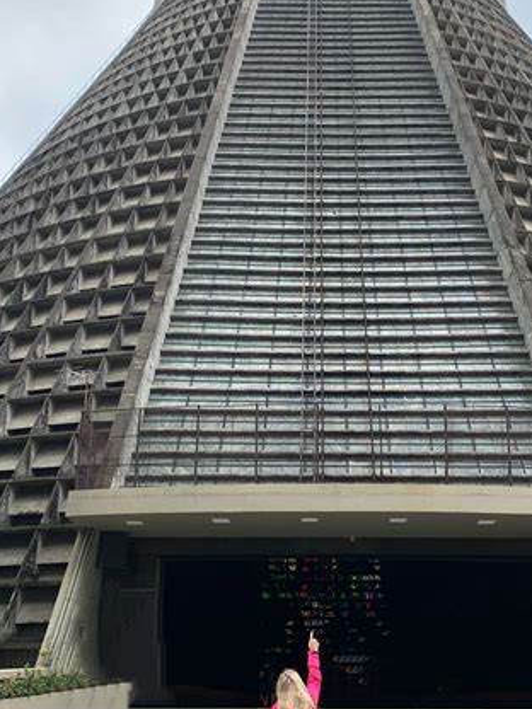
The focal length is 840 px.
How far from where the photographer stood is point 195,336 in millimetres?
28709

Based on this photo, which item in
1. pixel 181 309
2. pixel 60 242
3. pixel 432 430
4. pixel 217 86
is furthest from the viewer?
pixel 217 86

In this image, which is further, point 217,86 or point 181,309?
point 217,86

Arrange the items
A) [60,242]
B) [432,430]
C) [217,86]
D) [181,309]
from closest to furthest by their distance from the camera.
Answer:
[432,430] → [181,309] → [60,242] → [217,86]

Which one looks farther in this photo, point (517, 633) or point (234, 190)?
point (234, 190)

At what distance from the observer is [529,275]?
1165 inches

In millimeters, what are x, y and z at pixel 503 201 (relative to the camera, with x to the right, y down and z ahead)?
(9682, -6194, 34024)

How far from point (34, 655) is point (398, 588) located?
50.6 ft

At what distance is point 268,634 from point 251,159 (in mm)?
21158

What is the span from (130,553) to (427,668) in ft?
49.3

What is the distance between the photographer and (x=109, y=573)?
79.5 feet

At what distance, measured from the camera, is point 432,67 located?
4645 cm

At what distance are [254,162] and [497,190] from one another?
11.1 meters

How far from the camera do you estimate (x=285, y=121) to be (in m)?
42.1

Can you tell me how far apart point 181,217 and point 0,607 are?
16.7 meters

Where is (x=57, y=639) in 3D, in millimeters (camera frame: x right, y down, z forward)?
(-5222, 7145, 20800)

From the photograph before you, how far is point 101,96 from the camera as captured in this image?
164ft

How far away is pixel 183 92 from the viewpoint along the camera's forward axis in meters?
46.1

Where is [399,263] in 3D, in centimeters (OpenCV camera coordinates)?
(513, -348, 3210)

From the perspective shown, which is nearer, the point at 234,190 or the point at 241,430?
the point at 241,430

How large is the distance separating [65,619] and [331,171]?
2410cm

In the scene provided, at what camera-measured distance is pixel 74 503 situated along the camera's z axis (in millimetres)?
21430

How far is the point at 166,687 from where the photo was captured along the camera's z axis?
24257 millimetres
